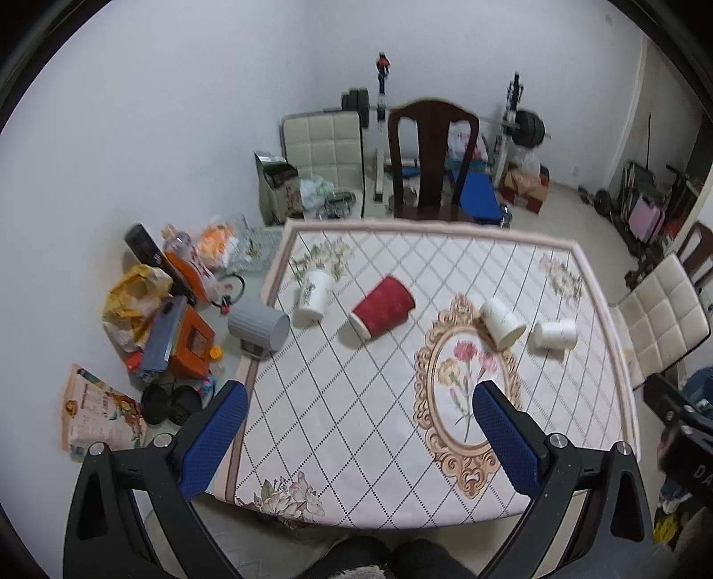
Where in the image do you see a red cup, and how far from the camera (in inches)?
(x=382, y=307), 19 inches
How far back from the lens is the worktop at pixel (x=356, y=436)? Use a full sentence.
Looking through the camera, the worktop at pixel (x=356, y=436) is about 17 inches away.
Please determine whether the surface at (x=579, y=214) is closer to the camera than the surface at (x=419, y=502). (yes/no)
No.
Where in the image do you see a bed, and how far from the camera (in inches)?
I can't tell, because I don't see any bed.
